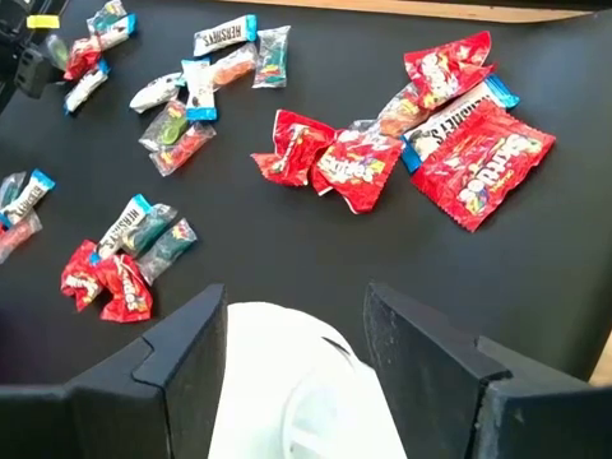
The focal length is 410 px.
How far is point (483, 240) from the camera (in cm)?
29.7
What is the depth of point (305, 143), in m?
0.380
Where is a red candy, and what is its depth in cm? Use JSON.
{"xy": [477, 166], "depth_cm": 30.3}
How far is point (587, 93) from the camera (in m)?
0.290
